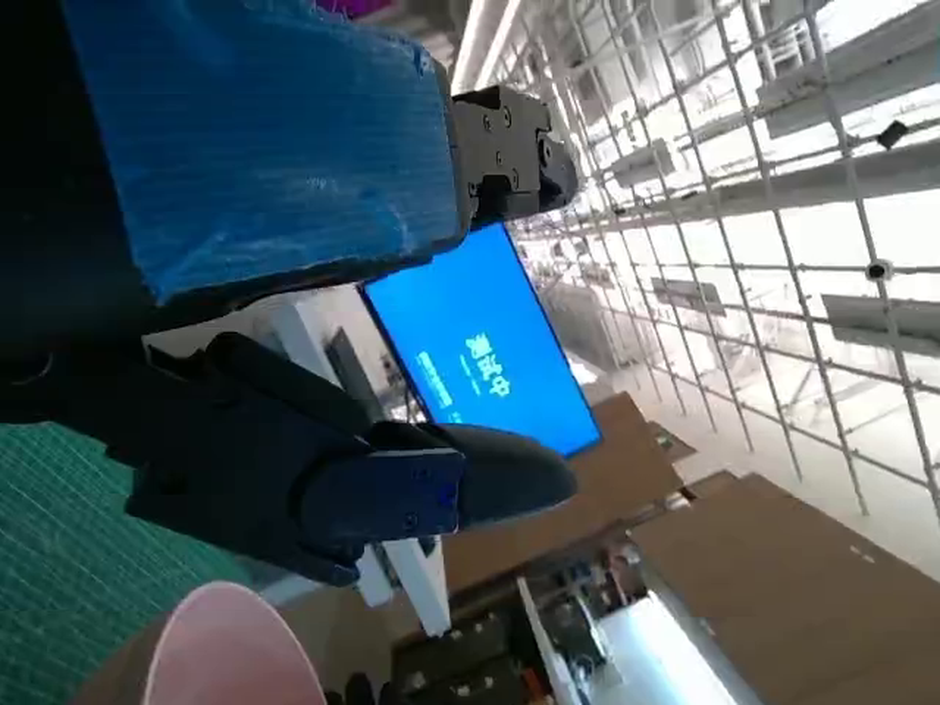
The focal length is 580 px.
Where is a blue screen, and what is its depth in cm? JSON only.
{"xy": [479, 360], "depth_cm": 132.5}
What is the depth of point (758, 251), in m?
3.670
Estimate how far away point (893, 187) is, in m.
2.386
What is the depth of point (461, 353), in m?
1.319
